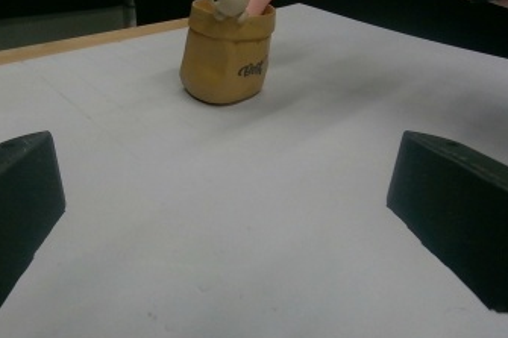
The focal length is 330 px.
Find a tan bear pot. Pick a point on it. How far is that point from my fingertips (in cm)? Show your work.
Where the fingertips would meet: at (224, 150), depth ≈ 10.8 cm
Tan bear pot: at (223, 67), depth ≈ 28.0 cm
Forward = object depth − fingertip depth = 28.0 − 10.8 = 17.2 cm
Right of the fingertips ≈ 0.7 cm
Down from the fingertips ≈ -7.8 cm
Straight-line distance = √(forward² + right² + down²) = √(17.2² + 0.7² + (-7.8)²) = 18.9 cm
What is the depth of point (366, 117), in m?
0.31
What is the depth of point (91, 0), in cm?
164.9
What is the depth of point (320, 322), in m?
0.15
